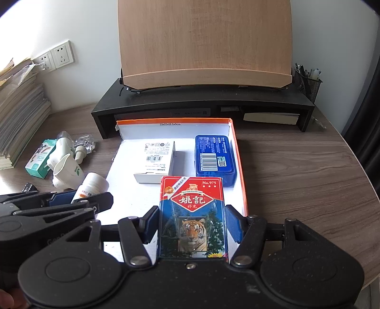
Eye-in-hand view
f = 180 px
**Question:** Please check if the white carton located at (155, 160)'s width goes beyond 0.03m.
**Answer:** Yes.

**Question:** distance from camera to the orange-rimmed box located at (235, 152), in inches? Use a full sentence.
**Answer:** The orange-rimmed box located at (235, 152) lies at roughly 10.5in from the camera.

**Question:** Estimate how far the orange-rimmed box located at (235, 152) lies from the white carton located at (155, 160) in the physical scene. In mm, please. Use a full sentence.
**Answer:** The estimated distance from the orange-rimmed box located at (235, 152) to the white carton located at (155, 160) is 128mm.

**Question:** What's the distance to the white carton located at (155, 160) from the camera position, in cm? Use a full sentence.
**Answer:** Measured from the camera, the white carton located at (155, 160) is 28.6cm away.

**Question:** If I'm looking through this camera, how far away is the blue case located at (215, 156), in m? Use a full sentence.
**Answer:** In this image, the depth of the blue case located at (215, 156) is roughly 0.277m.

